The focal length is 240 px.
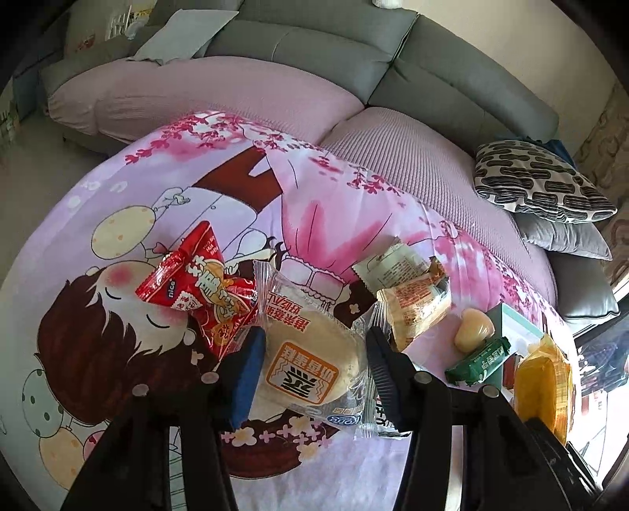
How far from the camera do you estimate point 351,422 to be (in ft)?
0.359

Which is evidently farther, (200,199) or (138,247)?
(200,199)

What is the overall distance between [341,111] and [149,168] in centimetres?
52.9

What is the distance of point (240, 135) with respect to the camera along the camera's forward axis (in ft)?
0.958

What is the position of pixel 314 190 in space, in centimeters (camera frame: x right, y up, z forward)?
(0.1, 9.2, 27.0)

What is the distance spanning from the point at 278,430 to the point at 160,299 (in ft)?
0.387

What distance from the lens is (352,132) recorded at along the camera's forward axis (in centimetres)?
44.2

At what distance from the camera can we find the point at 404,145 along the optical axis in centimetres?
45.2

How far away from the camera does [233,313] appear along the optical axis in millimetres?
150

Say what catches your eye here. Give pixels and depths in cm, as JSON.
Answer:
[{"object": "red snack packet", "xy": [205, 291], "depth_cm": 13.6}]

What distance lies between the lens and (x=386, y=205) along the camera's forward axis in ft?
0.985

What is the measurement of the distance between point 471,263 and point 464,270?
0.031 meters

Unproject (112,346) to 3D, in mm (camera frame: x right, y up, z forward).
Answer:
(-147, -56, 124)

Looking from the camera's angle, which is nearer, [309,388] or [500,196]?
[309,388]

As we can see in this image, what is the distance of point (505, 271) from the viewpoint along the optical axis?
32.8 centimetres

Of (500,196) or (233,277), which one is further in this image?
(500,196)

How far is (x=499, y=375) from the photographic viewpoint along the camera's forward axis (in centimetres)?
18.2

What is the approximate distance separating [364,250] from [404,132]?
0.460 metres
